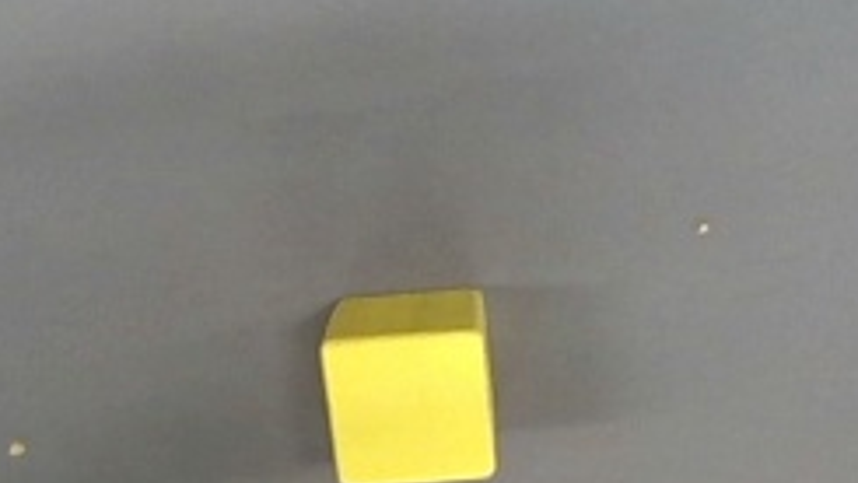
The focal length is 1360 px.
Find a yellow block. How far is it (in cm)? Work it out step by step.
Position in the image: (400, 355)
Endpoints: (329, 396), (489, 382)
Span in pixels = √((489 - 329)² + (396 - 382)²) = 161 px
Actual span ≈ 5.0 cm
Depth = focal length × actual span / span in pixels = 1360 × 5.0 / 161 = 42.2 cm
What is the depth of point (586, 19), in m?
0.42
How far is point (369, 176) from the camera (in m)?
0.44
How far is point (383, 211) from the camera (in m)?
0.45
